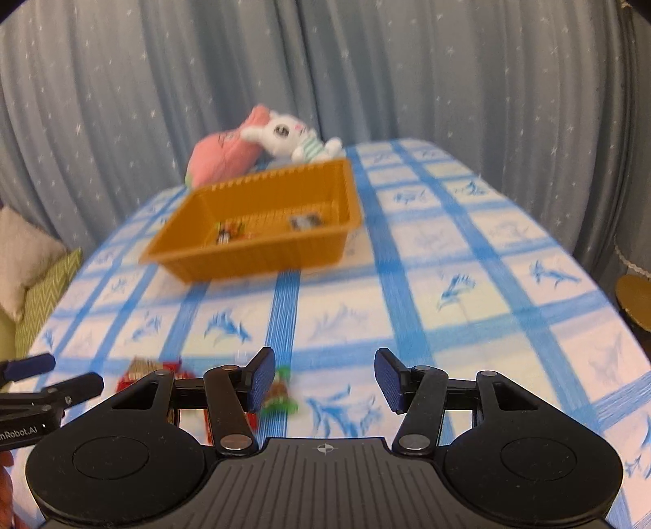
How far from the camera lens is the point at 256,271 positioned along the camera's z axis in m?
0.355

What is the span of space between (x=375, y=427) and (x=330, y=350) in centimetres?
8.2

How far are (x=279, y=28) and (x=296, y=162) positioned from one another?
418 mm

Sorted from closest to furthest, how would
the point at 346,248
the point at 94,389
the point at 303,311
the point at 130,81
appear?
the point at 94,389, the point at 303,311, the point at 346,248, the point at 130,81

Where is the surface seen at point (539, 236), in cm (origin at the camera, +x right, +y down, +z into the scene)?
(27.6, -5.8, 31.8)

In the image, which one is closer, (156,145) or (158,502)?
(158,502)

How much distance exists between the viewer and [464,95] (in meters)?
0.681

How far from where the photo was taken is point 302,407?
21.6cm

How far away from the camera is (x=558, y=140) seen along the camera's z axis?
28.61 inches

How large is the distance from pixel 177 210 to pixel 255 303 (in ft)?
0.735

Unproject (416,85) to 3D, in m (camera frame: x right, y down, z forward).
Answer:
(0.257, -0.553, 0.700)

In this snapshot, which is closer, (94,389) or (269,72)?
(94,389)

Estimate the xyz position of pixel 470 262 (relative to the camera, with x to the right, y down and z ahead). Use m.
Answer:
(0.161, -0.022, 0.309)

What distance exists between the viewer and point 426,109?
743 mm

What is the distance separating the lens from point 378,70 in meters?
0.681

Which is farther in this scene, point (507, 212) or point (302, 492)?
point (507, 212)

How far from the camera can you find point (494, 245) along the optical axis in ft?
1.058

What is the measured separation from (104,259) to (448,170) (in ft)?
2.310

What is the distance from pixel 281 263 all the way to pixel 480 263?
22.3cm

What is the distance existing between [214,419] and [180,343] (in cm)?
26.3

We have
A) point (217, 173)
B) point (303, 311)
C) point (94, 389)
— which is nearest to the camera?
point (94, 389)

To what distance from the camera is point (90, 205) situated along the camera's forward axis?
33.53 inches

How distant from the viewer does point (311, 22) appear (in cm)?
58.0
